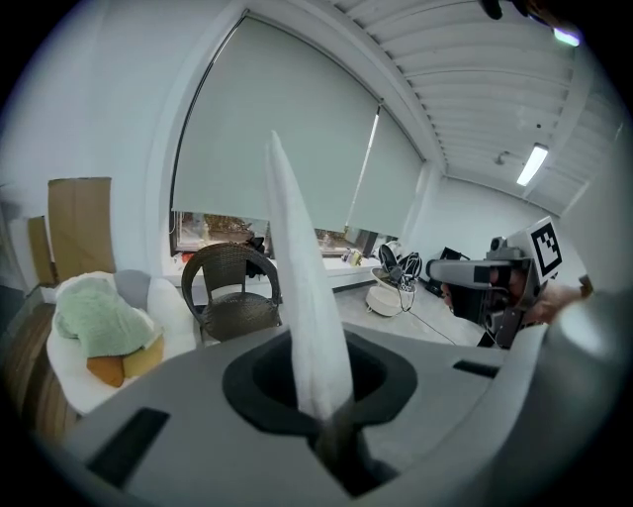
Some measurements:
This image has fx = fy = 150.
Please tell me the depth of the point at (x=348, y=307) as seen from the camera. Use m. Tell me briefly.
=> About 1.72 m from the camera.
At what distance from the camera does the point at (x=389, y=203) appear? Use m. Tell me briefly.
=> Roughly 2.17 m.
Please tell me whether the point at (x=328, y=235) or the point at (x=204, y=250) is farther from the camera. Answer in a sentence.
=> The farther one is the point at (x=328, y=235).
